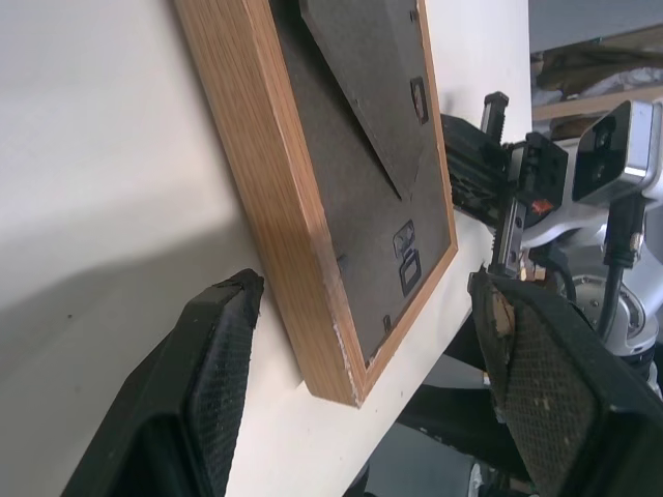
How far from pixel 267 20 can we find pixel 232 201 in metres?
0.046

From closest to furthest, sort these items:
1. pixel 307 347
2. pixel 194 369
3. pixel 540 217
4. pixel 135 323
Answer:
pixel 194 369 < pixel 135 323 < pixel 307 347 < pixel 540 217

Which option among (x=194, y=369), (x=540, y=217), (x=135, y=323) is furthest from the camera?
(x=540, y=217)

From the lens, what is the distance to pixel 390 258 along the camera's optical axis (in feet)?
0.483

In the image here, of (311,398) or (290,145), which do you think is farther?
(311,398)

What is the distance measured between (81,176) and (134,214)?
0.013m

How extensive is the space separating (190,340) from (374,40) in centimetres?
10.7

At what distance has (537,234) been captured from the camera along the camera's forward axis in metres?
0.234

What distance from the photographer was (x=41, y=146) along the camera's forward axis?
2.97 inches

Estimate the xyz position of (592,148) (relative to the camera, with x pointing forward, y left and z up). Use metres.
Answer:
(0.210, -0.136, 0.053)

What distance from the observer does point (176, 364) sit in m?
0.065

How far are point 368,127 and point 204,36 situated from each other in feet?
0.177

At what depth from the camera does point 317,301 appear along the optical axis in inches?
4.44

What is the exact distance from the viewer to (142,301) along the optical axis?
9.3 cm

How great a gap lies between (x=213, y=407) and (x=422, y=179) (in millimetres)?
131

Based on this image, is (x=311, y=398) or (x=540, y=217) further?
(x=540, y=217)

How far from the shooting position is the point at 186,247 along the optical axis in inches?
3.99

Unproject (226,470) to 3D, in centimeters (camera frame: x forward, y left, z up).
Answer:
(7.7, 2.0, -4.2)

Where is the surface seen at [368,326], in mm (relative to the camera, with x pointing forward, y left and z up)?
(132, -12, -25)

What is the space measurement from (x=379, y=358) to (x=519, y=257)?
12.5 cm

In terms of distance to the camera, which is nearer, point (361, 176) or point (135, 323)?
point (135, 323)

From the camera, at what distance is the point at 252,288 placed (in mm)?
94

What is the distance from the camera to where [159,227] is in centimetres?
9.5
